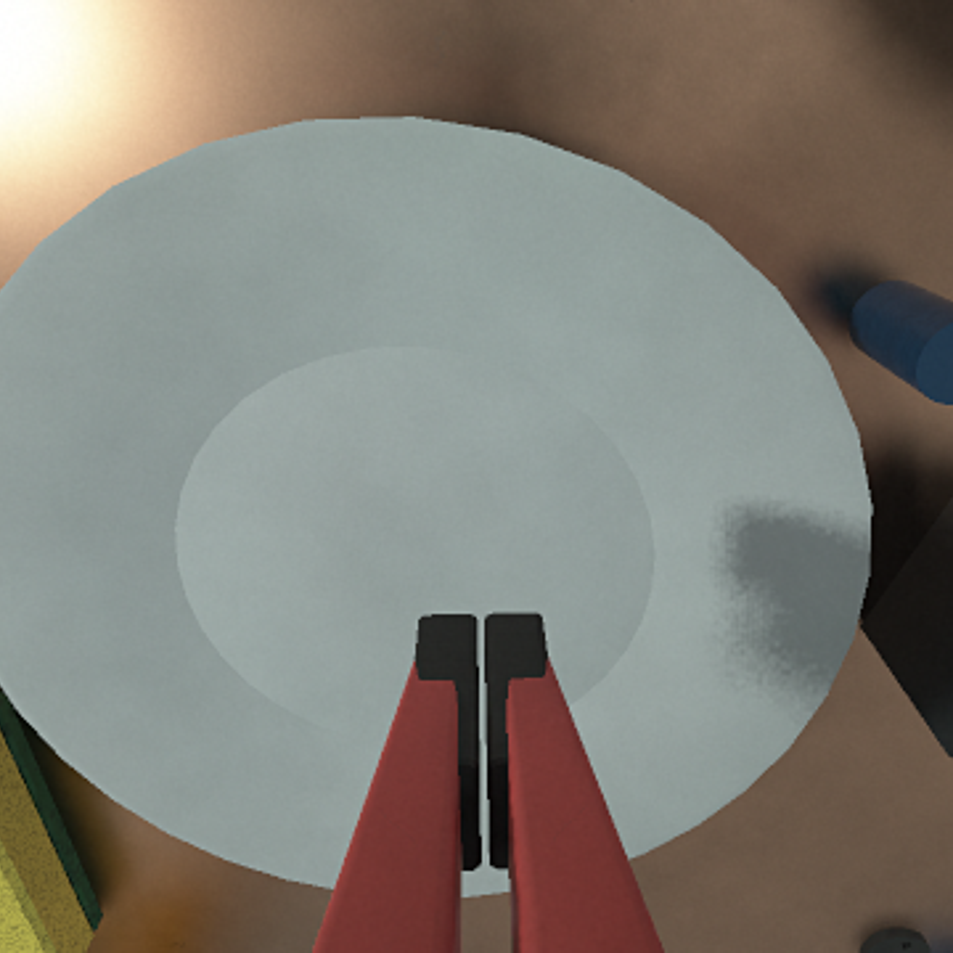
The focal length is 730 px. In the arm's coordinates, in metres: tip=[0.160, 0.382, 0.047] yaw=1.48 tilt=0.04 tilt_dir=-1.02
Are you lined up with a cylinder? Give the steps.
Cylinder: at (930, 342)
Where the gripper would land: (487, 456)
Error right in the picture ≈ 0.082 m
Error up in the picture ≈ 0.036 m
Picture right, in the arm's axes = (cos(yaw), sin(yaw)) = (cos(1.48), sin(1.48)) = (0.091, 0.996)
Picture up, in the arm's axes = (-sin(yaw), cos(yaw)) = (-0.996, 0.091)
Move = error right * picture right + error up * picture up = 0.082 * (0.091, 0.996) + 0.036 * (-0.996, 0.091) = (-0.028, 0.085) m
Goal = tip + move = (0.160, 0.382) + (-0.028, 0.085) = (0.132, 0.467) m
Length of the move = sqrt((-0.028)^2 + 0.085^2) = 0.089 m
Lined up (within 0.02 m)? 0.089 >= 0.02, so no
